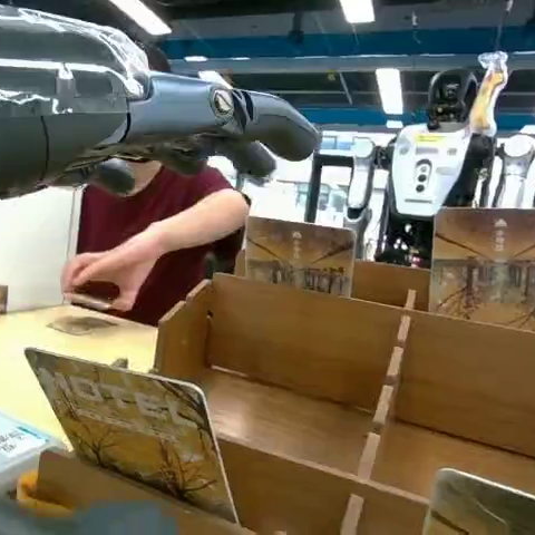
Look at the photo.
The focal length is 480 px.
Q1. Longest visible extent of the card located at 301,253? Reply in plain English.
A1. The estimated length of the card located at 301,253 is 51 millimetres.

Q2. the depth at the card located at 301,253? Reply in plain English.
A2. The z-distance from the camera to the card located at 301,253 is 223 millimetres.

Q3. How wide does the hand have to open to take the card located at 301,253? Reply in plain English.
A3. The real-world width of the card located at 301,253 is close to 31 millimetres.

